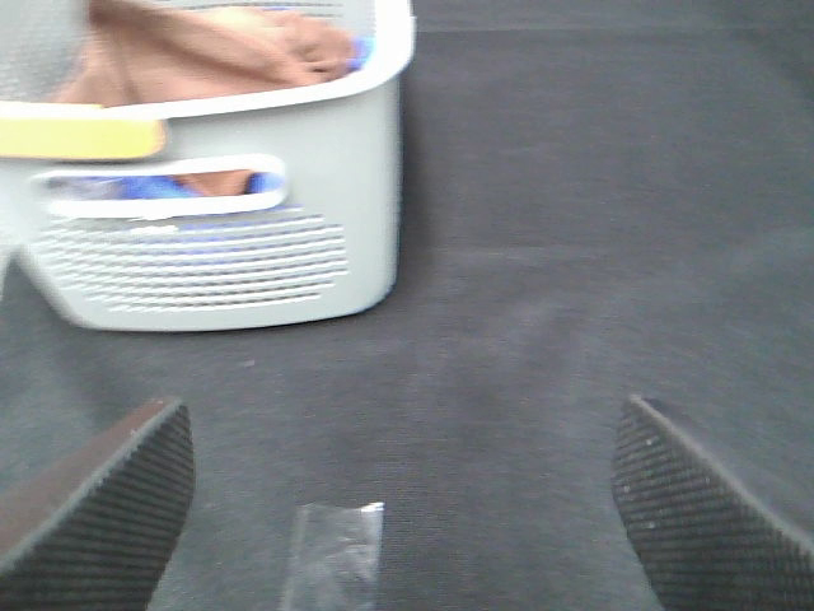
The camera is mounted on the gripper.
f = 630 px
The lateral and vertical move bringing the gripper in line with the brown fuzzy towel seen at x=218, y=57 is 12cm to the left and 6cm up.
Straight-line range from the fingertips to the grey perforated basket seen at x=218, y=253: 28cm.
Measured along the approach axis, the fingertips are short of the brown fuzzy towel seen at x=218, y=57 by 36cm.
